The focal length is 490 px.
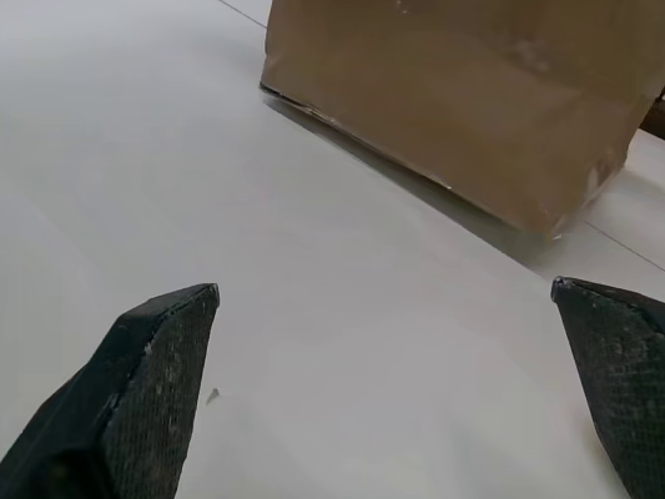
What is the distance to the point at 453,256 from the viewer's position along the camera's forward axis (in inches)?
9.23

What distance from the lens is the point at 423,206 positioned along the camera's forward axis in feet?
0.847

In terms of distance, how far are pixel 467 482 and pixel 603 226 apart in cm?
19.4

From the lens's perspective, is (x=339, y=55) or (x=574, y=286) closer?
(x=574, y=286)

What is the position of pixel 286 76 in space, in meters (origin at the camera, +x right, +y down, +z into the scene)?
(-0.028, -0.104, 0.296)

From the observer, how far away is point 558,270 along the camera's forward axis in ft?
0.792

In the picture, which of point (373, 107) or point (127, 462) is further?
point (373, 107)

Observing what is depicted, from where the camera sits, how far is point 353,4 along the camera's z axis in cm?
25.9

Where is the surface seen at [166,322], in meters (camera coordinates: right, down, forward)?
(-0.026, 0.011, 0.076)

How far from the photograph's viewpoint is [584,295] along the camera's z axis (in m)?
0.090

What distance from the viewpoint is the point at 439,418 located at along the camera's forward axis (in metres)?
0.157

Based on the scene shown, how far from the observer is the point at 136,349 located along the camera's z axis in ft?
0.225

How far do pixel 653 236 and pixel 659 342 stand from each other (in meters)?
0.252

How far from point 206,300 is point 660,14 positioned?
0.204m

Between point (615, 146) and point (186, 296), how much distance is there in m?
0.198

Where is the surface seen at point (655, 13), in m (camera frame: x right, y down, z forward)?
(0.126, -0.092, 0.190)

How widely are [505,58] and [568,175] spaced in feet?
0.197

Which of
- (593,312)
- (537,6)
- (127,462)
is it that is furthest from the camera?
(537,6)

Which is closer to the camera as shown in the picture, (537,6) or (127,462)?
(127,462)

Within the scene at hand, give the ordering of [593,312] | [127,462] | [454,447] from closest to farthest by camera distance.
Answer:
[127,462] < [593,312] < [454,447]

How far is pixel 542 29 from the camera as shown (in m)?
0.212

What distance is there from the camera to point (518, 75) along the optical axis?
0.221 m
